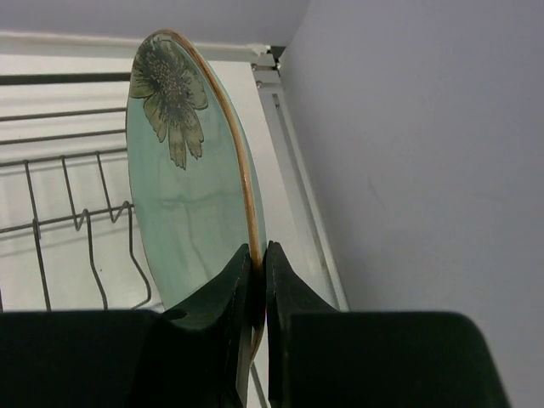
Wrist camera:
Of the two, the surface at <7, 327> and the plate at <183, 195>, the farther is the plate at <183, 195>.
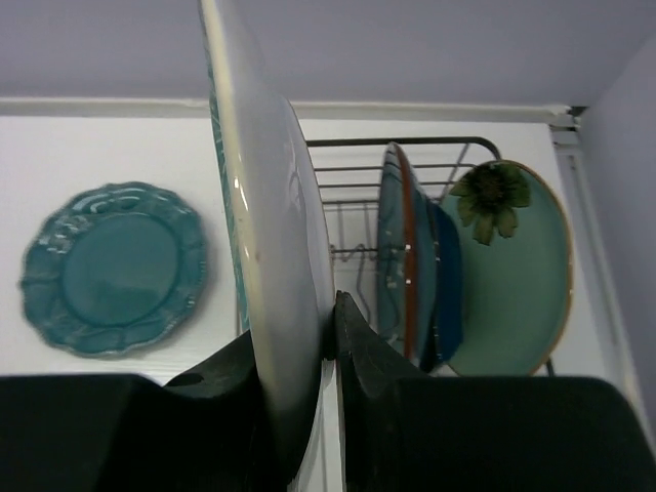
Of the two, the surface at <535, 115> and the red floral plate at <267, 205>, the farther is the surface at <535, 115>.
